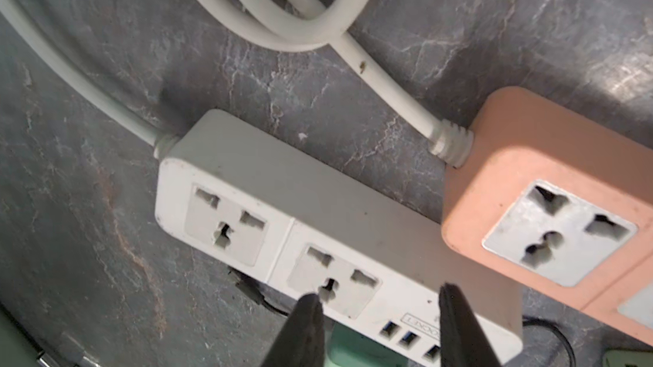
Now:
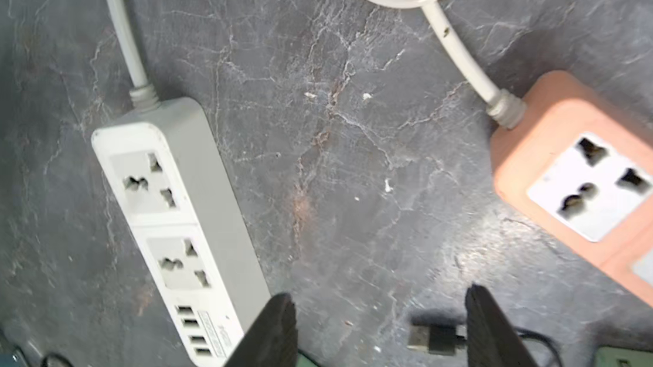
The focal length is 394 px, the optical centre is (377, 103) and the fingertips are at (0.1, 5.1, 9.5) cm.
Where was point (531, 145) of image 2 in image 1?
[477, 196]
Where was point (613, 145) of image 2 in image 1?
[574, 192]
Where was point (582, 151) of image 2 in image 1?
[538, 199]
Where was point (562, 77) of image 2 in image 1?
[514, 96]
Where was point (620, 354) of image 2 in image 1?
[628, 358]
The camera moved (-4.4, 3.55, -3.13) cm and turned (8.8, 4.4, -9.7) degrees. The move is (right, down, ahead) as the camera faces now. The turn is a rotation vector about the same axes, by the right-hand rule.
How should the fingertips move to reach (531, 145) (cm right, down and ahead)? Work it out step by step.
In image 1: (477, 196)
Lens distortion: small
With the camera's turn undone = (477, 196) rotated by (-8.8, -4.4, 9.7) degrees = (427, 275)
Disparity in y = 275 - 145 = 130 px
Pixels from centre = 275 - 103 = 172 px
Depth = (focal length * move down - pixels from centre * move ahead) / disparity = (394 * 3.55 - 172 * (-3.13)) / 130 = (1398.7 - (-538.36)) / 130 = 1937.06 / 130 = 14.9 cm
Right of the camera = (x - centre x) * depth / focal length = (531 - 377) * 14.9 / 394 = 5.8 cm
Down from the camera = (y - centre y) * depth / focal length = (145 - 103) * 14.9 / 394 = 1.6 cm
Offset = (right, down, depth) - fingertips = (5.8, 1.6, 14.9) - (0.1, 5.1, 9.5) = (5.7, -3.5, 5.4) cm
Between the fingers? no
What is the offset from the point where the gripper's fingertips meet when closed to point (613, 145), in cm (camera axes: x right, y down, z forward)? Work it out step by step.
In image 1: (574, 192)
Lens distortion: small
With the camera's turn undone = (574, 192) rotated by (-8.8, -4.4, 9.7) degrees = (524, 285)
Disparity in y = 285 - 145 = 140 px
Pixels from centre = 285 - 103 = 182 px
Depth = (focal length * move down - pixels from centre * move ahead) / disparity = (394 * 3.55 - 182 * (-3.13)) / 140 = (1398.7 - (-569.66)) / 140 = 1968.36 / 140 = 14.1 cm
Right of the camera = (x - centre x) * depth / focal length = (613 - 377) * 14.1 / 394 = 8.4 cm
Down from the camera = (y - centre y) * depth / focal length = (145 - 103) * 14.1 / 394 = 1.5 cm
Offset = (right, down, depth) - fingertips = (8.4, 1.5, 14.1) - (0.1, 5.1, 9.5) = (8.3, -3.6, 4.6) cm
Between the fingers? no
